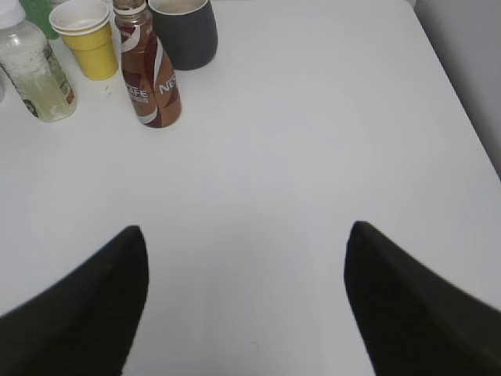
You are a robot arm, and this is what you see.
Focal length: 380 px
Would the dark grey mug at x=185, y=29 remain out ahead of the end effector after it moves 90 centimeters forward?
no
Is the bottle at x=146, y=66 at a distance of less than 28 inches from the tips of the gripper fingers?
yes
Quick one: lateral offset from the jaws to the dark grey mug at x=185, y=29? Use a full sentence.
To be in line with the dark grey mug at x=185, y=29, the fingertips should slide 7.0 centimeters left.
